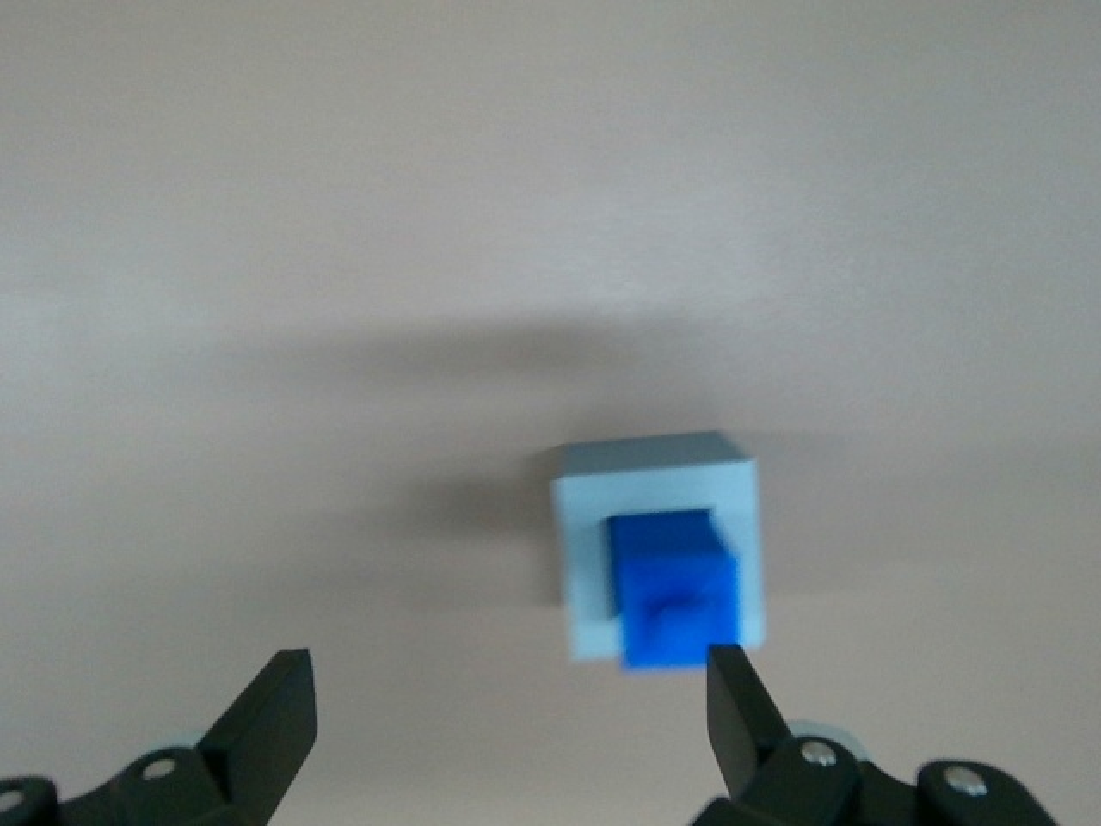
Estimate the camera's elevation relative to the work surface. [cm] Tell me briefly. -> The camera is at 38.3cm.
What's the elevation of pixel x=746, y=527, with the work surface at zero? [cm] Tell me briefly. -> Its height is 7.9cm.
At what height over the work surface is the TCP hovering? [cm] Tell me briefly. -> I'd estimate 23.7cm.
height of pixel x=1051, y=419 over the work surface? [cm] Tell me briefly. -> It's 0.0cm up.
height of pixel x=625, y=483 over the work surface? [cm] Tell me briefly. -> It's 8.1cm up.
